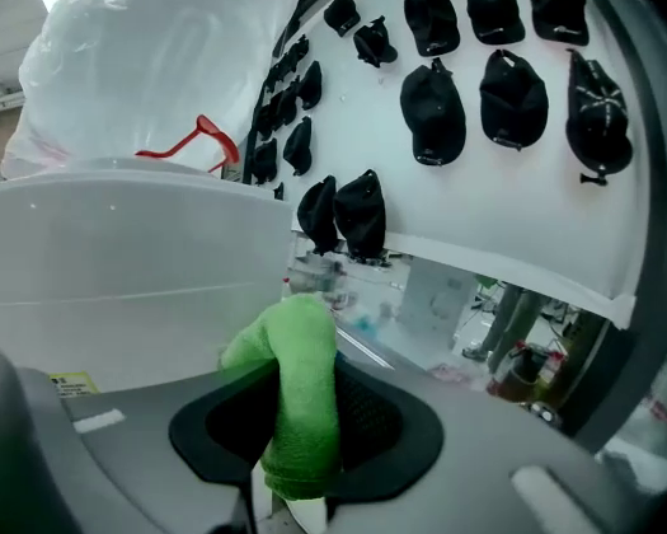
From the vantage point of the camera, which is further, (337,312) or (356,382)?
(337,312)

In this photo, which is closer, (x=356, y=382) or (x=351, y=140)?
(x=356, y=382)

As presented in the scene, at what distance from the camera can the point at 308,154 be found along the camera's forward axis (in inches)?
29.43

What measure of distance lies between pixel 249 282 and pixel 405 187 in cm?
49.4

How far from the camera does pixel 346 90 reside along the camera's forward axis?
1.895ft

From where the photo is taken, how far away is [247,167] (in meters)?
1.134

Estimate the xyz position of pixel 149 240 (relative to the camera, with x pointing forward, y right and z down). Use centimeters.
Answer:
(6.1, -8.0, -1.2)

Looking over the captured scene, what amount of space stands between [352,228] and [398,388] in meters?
0.510

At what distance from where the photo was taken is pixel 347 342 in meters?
0.659

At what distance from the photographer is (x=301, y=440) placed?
71mm

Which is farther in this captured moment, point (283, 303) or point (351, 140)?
point (351, 140)

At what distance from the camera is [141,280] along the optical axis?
0.062m

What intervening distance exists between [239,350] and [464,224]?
1.533 ft

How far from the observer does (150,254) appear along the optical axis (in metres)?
0.063

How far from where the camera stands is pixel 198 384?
5.5cm

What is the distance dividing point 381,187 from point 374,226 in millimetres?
130

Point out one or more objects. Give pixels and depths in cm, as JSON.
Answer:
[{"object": "green cloth", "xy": [304, 390], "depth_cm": 8.1}]

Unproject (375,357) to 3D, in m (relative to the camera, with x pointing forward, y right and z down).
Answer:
(0.594, 0.141, 0.295)
